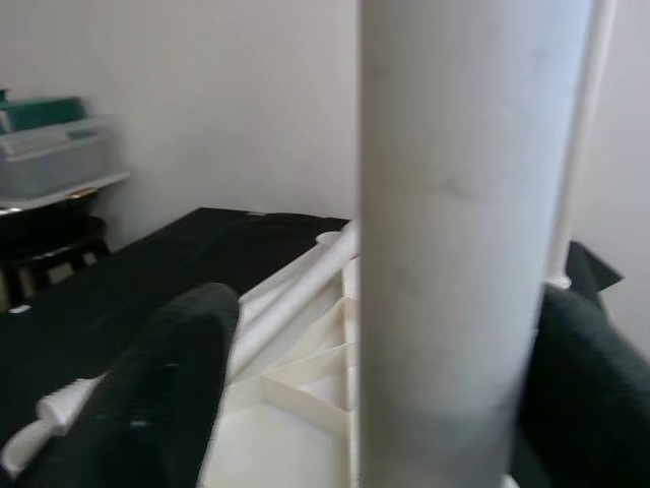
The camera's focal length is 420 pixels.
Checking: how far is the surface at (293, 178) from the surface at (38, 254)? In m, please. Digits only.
0.525
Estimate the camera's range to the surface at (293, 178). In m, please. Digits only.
0.788
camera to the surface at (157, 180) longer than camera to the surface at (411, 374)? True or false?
True.
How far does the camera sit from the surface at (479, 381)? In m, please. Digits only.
0.062
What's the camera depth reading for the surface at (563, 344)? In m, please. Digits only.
0.068
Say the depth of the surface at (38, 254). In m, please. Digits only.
0.805
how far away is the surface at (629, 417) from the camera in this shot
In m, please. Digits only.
0.062
